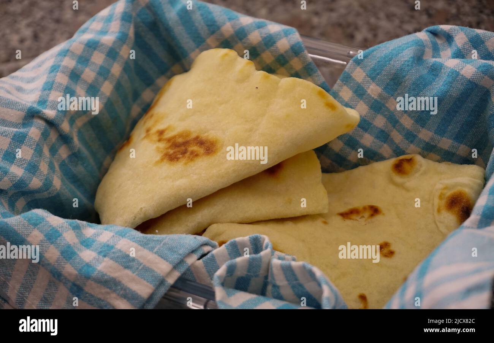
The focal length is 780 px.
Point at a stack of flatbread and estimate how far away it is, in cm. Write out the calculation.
Pixel: (278, 179)
Edges: (130, 135), (456, 227)
Apparent size = sqrt((456 - 130)^2 + (227 - 135)^2) = 339 px
True size: about 19.7 cm
Distance from the camera = focal length * true size / apparent size = 780 * 19.7 / 339 = 45.3 cm
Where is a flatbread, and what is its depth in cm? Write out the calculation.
Pixel: (373, 224)
Edges: (205, 235), (482, 186)
Apparent size = sqrt((482 - 205)^2 + (235 - 186)^2) = 281 px
True size: about 16.2 cm
Distance from the camera = focal length * true size / apparent size = 780 * 16.2 / 281 = 45.0 cm
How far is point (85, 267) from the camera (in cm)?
39.8
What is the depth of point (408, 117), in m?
0.481
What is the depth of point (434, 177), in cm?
46.7
